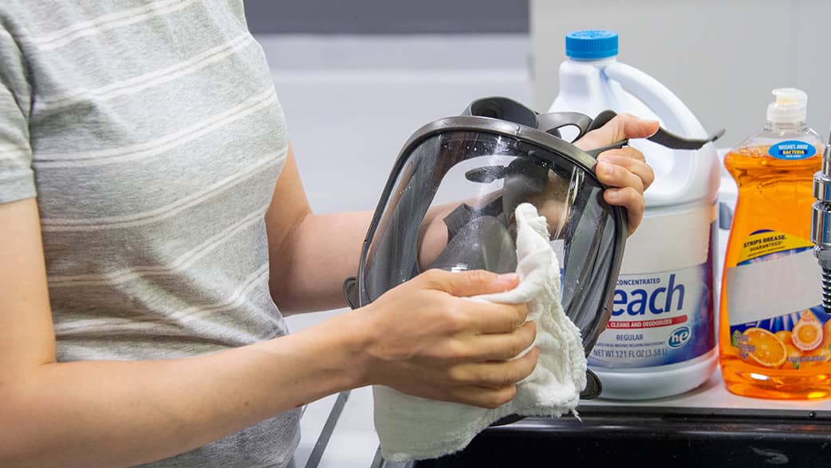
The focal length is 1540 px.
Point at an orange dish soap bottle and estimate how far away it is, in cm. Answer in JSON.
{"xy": [779, 267], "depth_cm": 124.6}
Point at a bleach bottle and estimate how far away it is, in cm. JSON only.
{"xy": [663, 238], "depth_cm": 122.4}
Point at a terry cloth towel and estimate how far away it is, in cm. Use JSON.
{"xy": [533, 391], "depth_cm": 102.3}
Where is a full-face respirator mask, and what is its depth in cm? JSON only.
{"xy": [482, 201], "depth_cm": 106.7}
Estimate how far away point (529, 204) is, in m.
1.043
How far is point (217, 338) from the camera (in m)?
1.108
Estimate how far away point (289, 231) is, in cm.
129.1
